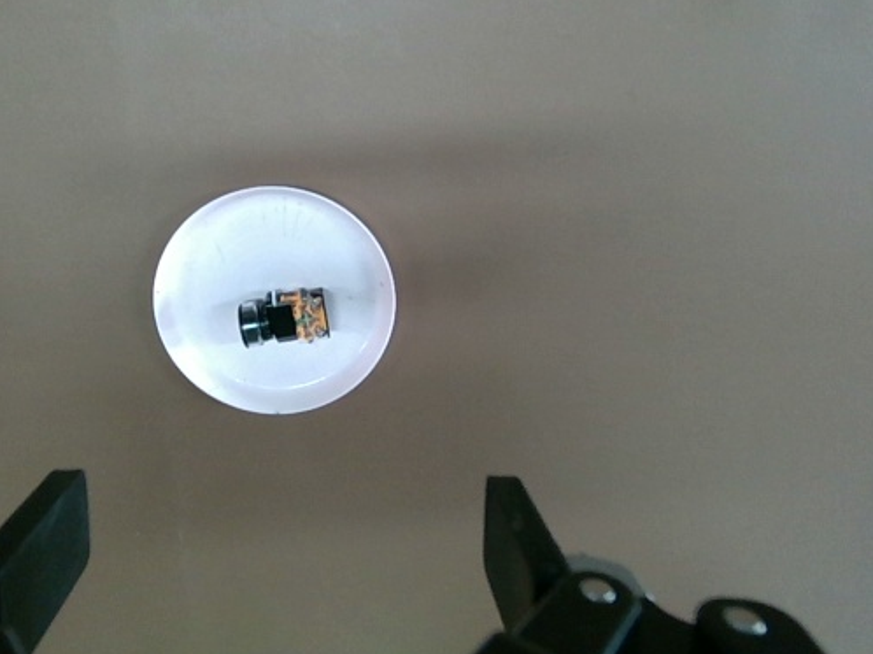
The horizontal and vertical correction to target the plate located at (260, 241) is five centimetres to the left and two centimetres up.
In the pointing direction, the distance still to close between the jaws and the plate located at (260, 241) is thirty-six centimetres.
